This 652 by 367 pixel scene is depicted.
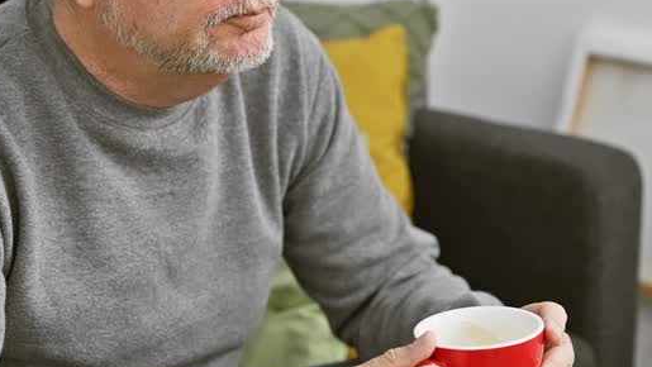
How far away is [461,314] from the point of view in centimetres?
121

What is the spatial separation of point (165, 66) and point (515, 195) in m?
0.83

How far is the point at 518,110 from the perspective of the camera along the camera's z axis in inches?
101

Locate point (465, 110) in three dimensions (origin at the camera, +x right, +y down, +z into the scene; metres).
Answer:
(0.24, -0.13, 2.64)

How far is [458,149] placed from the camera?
213 centimetres

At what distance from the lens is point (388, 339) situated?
1.54m

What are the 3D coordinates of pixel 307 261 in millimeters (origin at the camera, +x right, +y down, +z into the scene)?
(-20, 82, 1600)

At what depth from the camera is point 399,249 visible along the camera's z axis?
1592mm

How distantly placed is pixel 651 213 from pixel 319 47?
95 cm

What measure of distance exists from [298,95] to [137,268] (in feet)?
0.87

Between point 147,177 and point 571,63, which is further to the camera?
point 571,63

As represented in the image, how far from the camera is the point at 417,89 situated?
7.32 ft

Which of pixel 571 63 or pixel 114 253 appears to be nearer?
pixel 114 253

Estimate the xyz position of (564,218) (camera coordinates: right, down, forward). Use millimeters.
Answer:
(315, 46, 1989)

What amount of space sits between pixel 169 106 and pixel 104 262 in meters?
0.16

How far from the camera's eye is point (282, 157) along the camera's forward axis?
61.0 inches

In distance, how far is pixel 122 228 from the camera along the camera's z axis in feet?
4.58

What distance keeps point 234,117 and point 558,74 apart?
1088 millimetres

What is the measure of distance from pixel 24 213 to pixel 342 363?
51 centimetres

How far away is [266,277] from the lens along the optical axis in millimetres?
1548

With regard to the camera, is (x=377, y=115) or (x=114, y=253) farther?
(x=377, y=115)
